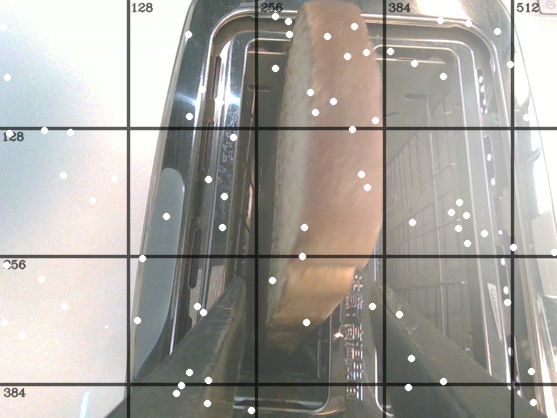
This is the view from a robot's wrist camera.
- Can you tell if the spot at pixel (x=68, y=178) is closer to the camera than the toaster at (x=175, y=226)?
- No.
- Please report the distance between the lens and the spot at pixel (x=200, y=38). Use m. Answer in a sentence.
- It's roughly 0.149 m from the lens.
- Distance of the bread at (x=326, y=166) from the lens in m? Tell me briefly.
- 0.066 m, roughly.
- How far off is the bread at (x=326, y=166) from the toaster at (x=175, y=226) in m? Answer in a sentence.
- It comes to 0.075 m.
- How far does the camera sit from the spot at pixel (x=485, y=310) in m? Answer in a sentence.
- The camera is 0.121 m from the spot at pixel (x=485, y=310).
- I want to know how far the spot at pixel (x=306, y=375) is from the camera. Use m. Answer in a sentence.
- Its depth is about 0.119 m.
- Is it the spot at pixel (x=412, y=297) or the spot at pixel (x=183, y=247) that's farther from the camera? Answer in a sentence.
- It's the spot at pixel (x=412, y=297).
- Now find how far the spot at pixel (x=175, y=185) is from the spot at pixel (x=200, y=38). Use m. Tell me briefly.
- About 0.069 m.
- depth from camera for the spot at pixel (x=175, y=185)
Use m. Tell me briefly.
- Depth: 0.128 m.
